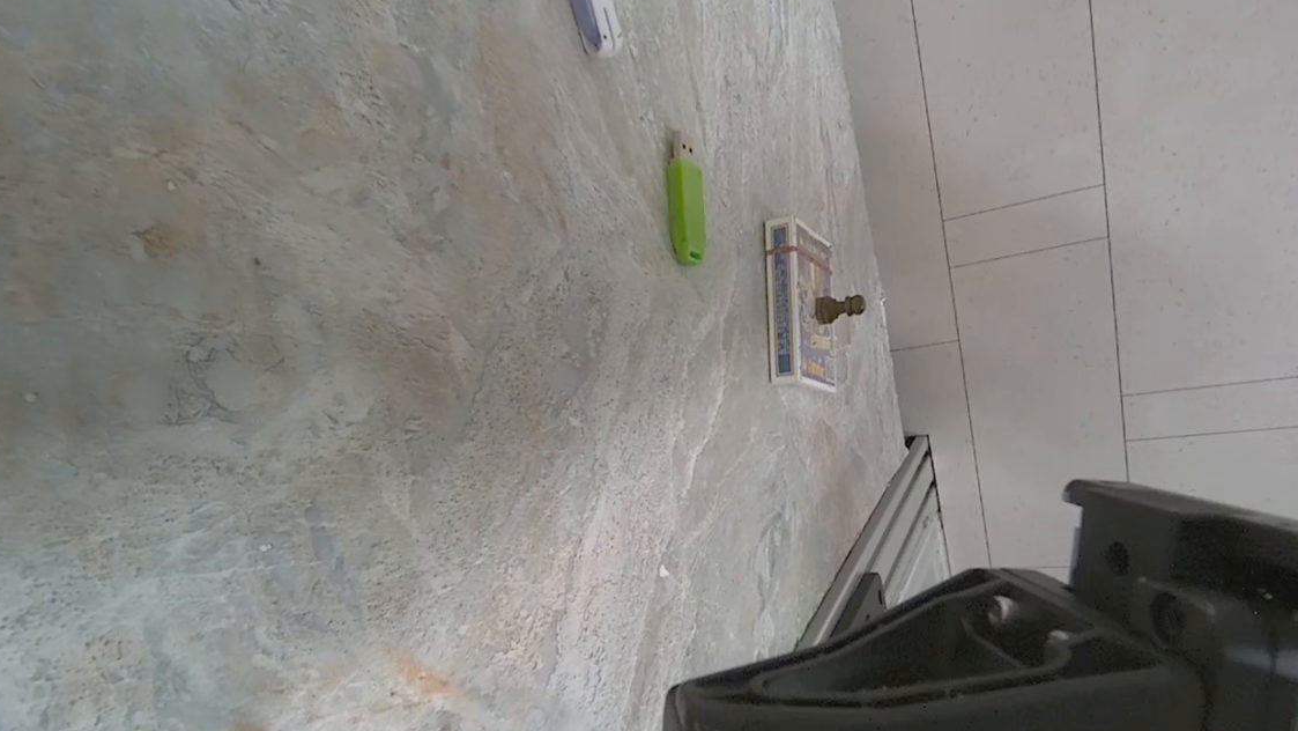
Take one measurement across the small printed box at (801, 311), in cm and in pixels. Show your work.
Real size ≈ 8.8 cm
Edges: (798, 221), (805, 385)
Size in the image = √((805 - 798)² + (385 - 221)²) = 164 px
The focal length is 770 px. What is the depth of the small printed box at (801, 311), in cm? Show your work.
Depth = focal length × real size / size in the image = 770 × 8.8 / 164 = 41.3 cm
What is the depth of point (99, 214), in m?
0.155
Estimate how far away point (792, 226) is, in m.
0.436
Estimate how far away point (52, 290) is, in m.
0.148
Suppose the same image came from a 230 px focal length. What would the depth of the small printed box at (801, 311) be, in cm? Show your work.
Depth = focal length × real size / size in the image = 230 × 8.8 / 164 = 12.3 cm
